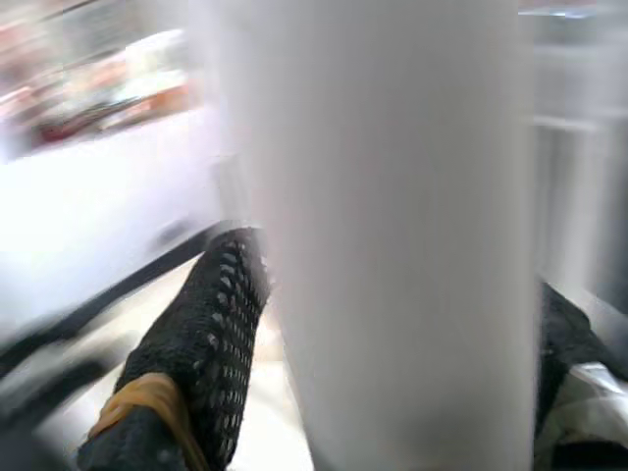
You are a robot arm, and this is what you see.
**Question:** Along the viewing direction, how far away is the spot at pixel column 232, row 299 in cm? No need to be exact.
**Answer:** 7

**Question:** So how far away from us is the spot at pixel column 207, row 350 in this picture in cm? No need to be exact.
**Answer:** 6

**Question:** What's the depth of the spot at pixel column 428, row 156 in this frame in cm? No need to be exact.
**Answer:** 5

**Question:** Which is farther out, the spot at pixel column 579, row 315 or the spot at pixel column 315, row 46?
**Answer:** spot at pixel column 579, row 315

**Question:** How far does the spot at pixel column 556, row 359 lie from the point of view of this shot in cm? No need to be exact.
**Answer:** 6

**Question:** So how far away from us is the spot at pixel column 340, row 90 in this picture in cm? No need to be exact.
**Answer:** 5

